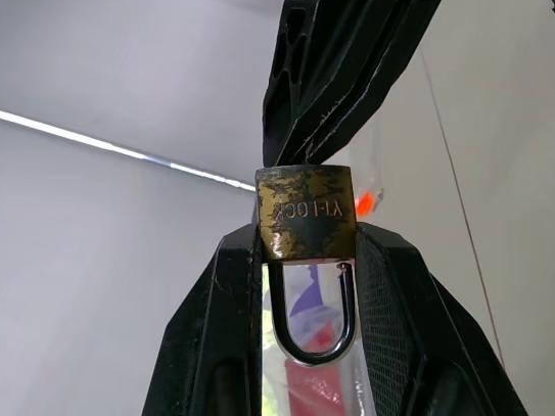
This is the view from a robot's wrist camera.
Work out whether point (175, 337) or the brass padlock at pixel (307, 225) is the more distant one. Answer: The brass padlock at pixel (307, 225)
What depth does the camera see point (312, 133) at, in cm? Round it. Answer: 10 centimeters
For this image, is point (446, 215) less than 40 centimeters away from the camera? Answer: Yes
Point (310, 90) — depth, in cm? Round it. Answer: 9 centimeters
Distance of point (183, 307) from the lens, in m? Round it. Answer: 0.07 meters
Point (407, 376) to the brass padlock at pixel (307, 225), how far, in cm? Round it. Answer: 4 centimeters
